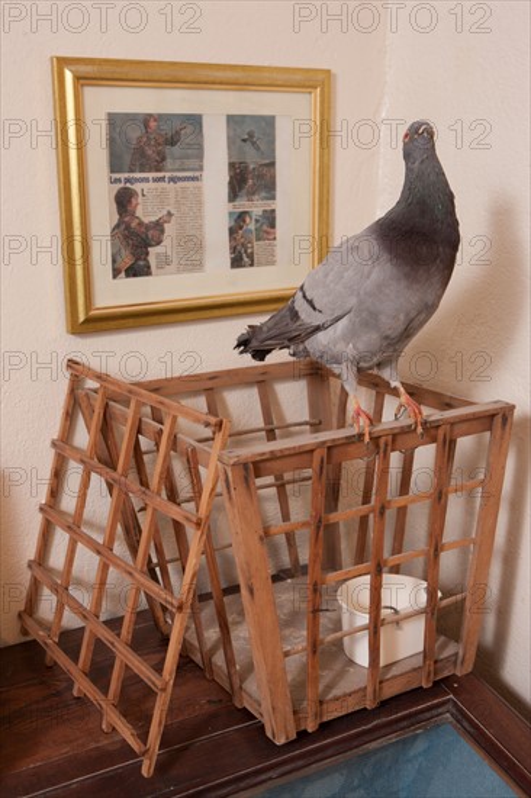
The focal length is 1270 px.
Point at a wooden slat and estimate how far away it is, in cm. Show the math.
Pixel: (183, 594)
Edge pixels: (148, 774), (224, 420)
Apparent span = √((224 − 148)² + (774 − 420)²) = 362 px
Actual span ≈ 35.3 cm
Depth = focal length × actual span / apparent span = 1270 × 35.3 / 362 = 123.8 cm
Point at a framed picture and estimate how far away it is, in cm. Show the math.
Pixel: (189, 187)
Edge pixels: (64, 251), (328, 118)
Apparent span = √((328 − 64)² + (251 − 118)²) = 296 px
Actual span ≈ 34.8 cm
Depth = focal length × actual span / apparent span = 1270 × 34.8 / 296 = 149.3 cm
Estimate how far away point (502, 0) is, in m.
1.413
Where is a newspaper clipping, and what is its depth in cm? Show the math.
Pixel: (155, 193)
Edge pixels: (155, 113), (155, 276)
Apparent span = 276 − 113 = 163 px
Actual span ≈ 18.9 cm
Depth = focal length × actual span / apparent span = 1270 × 18.9 / 163 = 147.3 cm
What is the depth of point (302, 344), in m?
1.356
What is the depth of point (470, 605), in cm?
141.8
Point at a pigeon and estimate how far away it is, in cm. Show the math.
Pixel: (375, 286)
Edge pixels: (325, 364), (433, 129)
Apparent span = √((433 − 325)² + (364 − 129)²) = 259 px
Actual span ≈ 25.9 cm
Depth = focal length × actual span / apparent span = 1270 × 25.9 / 259 = 127.0 cm
